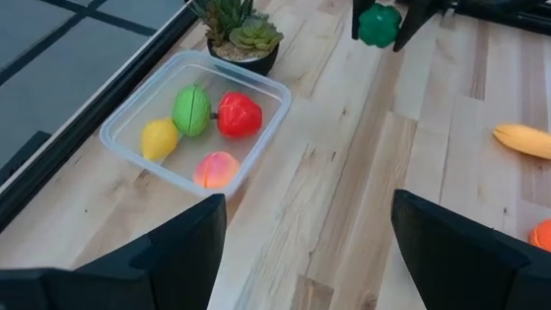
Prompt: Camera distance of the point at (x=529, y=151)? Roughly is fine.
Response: ~41 centimeters.

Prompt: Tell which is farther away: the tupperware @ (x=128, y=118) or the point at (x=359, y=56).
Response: The point at (x=359, y=56).

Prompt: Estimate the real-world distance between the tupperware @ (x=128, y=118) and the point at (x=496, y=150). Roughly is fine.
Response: ~48 centimeters.

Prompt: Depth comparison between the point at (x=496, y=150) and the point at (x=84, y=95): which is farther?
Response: The point at (x=84, y=95).

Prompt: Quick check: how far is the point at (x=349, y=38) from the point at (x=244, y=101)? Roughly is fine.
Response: ~27 centimeters.

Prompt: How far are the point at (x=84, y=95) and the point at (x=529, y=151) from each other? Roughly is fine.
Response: ~180 centimeters.

